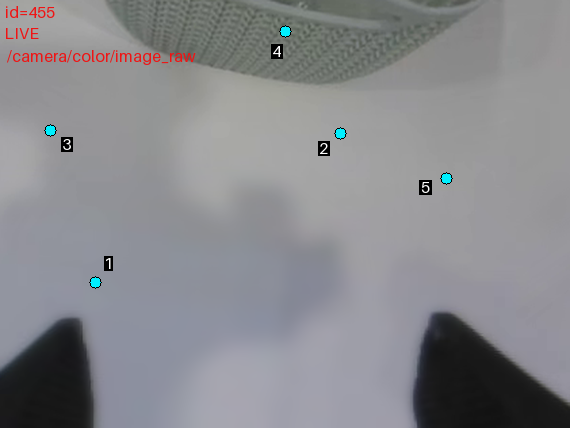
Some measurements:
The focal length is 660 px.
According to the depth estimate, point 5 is 31.0 centimetres from the camera.
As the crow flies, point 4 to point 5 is 11.8 centimetres.
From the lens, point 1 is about 25.2 centimetres away.
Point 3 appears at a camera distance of 26.1 centimetres.
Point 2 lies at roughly 30.0 centimetres from the camera.
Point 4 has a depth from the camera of 23.2 centimetres.
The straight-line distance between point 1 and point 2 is 12.5 centimetres.
